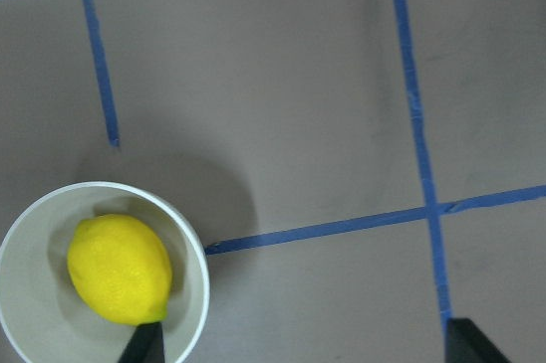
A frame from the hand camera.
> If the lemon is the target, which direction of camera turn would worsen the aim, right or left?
right
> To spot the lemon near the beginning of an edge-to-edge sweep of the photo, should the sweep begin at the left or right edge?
left
